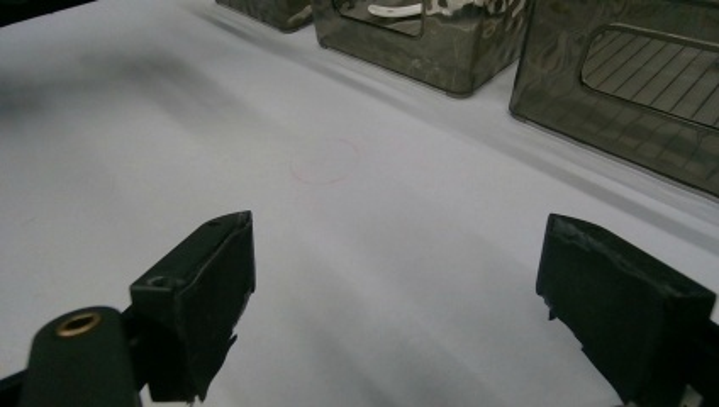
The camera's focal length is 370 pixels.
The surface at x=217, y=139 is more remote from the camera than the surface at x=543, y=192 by 5.7 centimeters.
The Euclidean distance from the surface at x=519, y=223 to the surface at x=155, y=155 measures 21.6 centimeters.
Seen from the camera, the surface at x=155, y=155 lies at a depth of 23.1 centimeters.
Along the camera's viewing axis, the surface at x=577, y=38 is 17.0 centimeters out.
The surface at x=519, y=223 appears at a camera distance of 16.7 centimeters.
